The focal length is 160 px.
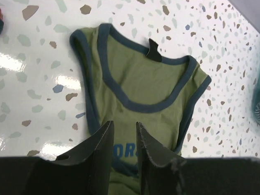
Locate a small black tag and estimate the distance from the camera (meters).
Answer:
(154, 51), 0.321 meters

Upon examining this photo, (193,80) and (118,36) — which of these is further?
(193,80)

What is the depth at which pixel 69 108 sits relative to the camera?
254 mm

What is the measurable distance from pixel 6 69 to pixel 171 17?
0.319 meters

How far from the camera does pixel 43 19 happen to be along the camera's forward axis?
233 mm

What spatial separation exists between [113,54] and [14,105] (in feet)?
0.555

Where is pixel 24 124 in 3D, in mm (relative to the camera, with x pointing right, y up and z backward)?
(-147, -38, -226)

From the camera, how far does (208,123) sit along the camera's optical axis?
42.0 cm

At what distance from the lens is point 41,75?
234 millimetres

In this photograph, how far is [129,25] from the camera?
30.0cm

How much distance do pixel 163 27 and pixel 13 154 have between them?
13.61 inches

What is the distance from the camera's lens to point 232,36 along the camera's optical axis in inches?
18.26

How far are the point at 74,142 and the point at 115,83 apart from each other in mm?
120

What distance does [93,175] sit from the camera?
7.0 centimetres

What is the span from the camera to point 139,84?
0.313 metres

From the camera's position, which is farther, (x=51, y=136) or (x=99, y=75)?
(x=99, y=75)

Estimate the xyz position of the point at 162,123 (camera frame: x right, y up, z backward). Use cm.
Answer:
(7.0, -5.6, -34.4)
